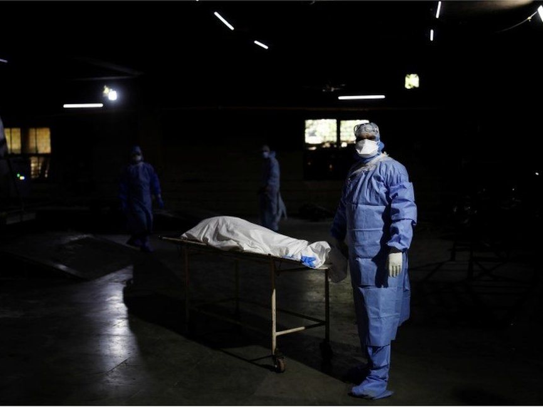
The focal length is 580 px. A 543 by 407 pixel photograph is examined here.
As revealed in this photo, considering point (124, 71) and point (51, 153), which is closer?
point (124, 71)

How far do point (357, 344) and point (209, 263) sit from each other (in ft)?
15.6

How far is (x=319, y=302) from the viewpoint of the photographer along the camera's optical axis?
761 centimetres

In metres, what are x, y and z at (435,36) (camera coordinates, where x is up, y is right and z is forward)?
(3.48, 3.40, 12.14)

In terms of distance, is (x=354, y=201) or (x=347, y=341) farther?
(x=347, y=341)

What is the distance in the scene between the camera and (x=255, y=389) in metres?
4.68

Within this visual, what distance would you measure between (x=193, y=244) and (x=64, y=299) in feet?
9.36

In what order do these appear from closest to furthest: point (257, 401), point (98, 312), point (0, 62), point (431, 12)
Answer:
point (257, 401) < point (98, 312) < point (431, 12) < point (0, 62)

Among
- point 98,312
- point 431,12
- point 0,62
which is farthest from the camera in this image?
point 0,62

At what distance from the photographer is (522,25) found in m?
10.2

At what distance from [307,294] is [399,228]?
3.80 metres

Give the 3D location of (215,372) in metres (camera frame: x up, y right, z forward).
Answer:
(-1.47, -0.49, 5.07)

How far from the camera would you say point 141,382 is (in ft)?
15.8

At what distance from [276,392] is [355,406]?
639mm

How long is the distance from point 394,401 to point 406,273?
3.25 feet

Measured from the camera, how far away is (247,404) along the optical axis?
174 inches

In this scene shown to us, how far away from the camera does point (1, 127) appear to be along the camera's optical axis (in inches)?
468

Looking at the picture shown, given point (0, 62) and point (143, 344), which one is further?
point (0, 62)

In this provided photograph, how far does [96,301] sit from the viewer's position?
7.54m

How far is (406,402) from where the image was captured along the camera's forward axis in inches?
174

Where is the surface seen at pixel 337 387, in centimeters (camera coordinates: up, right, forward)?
(-150, 53, 475)

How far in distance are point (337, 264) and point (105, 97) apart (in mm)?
13214

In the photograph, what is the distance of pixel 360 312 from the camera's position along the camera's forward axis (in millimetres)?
4598
